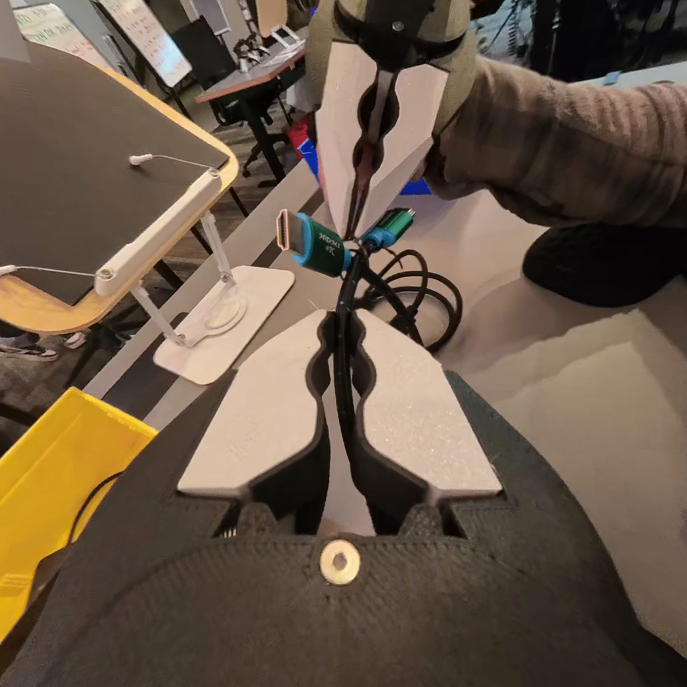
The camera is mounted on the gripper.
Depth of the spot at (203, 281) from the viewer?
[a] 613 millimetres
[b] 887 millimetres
[a] 613 millimetres
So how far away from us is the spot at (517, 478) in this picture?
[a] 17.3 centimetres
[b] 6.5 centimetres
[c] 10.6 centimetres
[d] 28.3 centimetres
[b] 6.5 centimetres
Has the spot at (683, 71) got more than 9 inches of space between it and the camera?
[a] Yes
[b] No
[a] Yes
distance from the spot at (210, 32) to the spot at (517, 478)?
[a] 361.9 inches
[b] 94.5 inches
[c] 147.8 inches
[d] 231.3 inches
[c] 147.8 inches
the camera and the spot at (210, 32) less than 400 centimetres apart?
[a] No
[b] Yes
[b] Yes
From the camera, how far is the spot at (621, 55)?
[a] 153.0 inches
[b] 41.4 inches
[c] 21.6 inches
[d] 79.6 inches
[d] 79.6 inches
